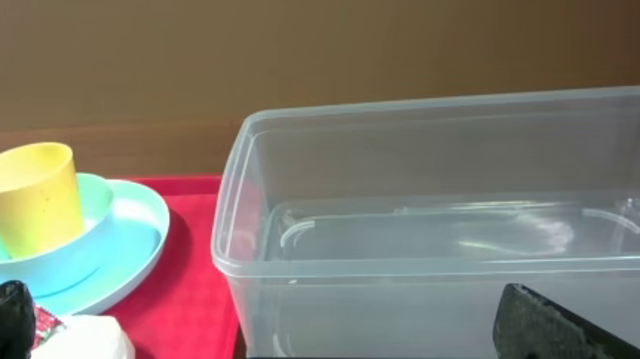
Distance from the fingertips to the bowl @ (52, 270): 29.3 cm.
Measured left/right from the fingertips, the yellow cup sits 18.2 cm to the left.
The left-right offset of the blue plate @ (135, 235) with respect to the end effector is 11.0 cm to the left.
For the fingertips to be even with the blue plate, the arm must advance 25.8 cm.
The z-distance from the camera to the yellow cup is 35.9 cm.
